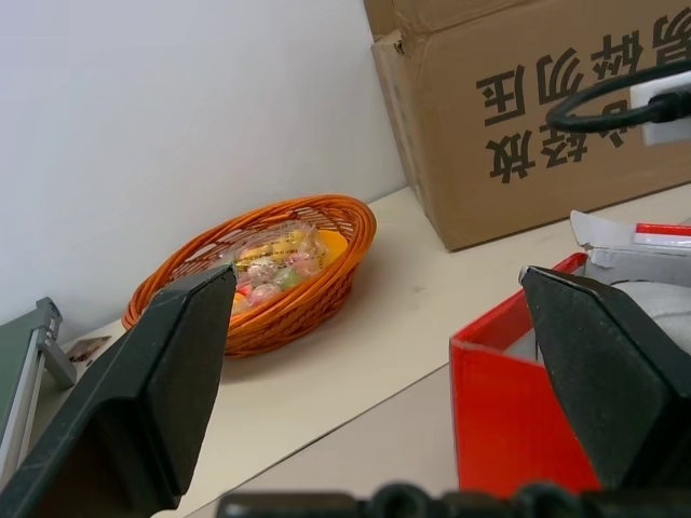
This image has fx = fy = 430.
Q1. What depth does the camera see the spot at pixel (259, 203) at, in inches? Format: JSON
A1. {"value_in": 24.4}

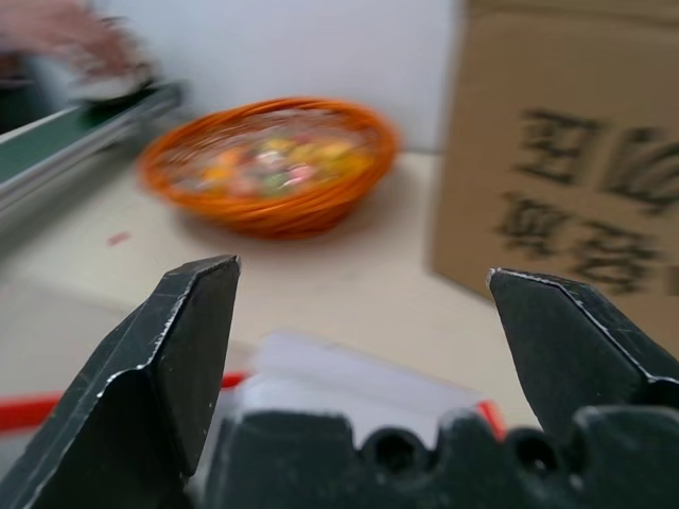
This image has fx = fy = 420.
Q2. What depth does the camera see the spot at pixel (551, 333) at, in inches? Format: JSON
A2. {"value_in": 3.1}

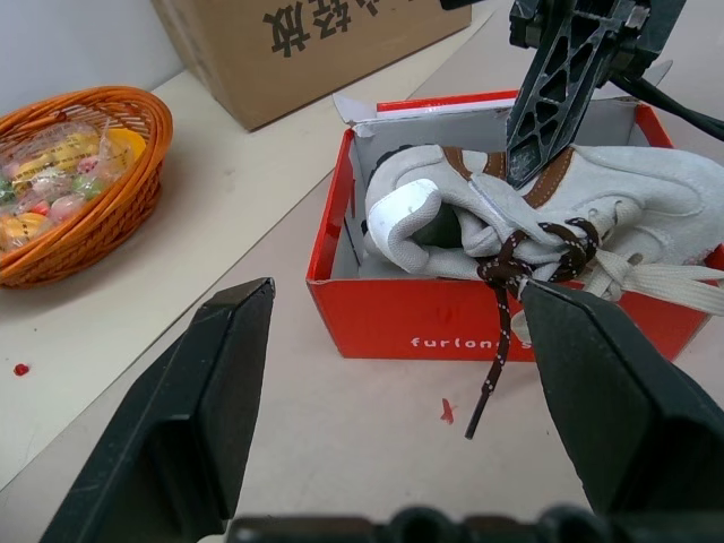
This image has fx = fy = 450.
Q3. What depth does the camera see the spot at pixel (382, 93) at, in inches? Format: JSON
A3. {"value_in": 20.2}

